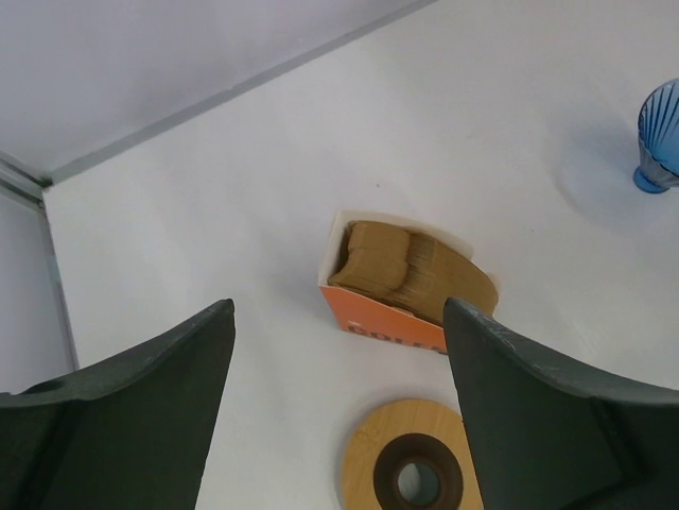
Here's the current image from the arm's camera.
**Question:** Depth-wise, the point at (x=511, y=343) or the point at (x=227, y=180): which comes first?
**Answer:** point at (x=511, y=343)

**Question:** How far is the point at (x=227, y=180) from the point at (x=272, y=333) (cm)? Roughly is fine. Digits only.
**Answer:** 17

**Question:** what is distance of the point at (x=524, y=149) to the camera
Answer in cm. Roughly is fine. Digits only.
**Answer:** 40

